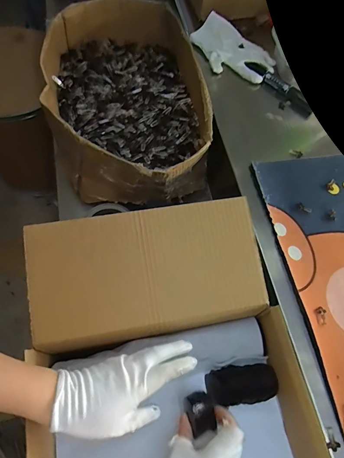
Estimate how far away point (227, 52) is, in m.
0.602
